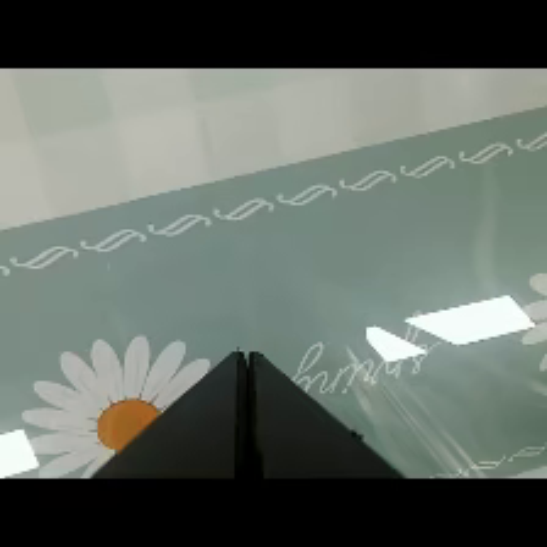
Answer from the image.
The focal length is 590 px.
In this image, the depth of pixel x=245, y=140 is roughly 29.9 cm.
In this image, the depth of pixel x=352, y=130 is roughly 30.9 cm.
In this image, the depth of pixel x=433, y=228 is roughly 34.3 cm.
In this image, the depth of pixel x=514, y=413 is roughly 41.5 cm.
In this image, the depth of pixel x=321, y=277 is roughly 33.9 cm.
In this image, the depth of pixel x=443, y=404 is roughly 39.7 cm.
